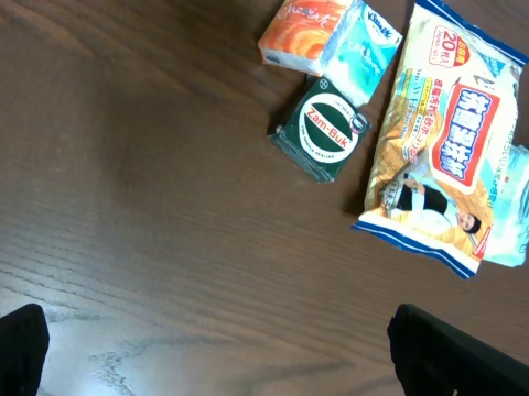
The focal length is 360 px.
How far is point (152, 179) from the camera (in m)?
0.271
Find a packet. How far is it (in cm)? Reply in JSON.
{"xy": [444, 146], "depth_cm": 29.6}
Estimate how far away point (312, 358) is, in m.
0.308
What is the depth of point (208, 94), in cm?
28.2
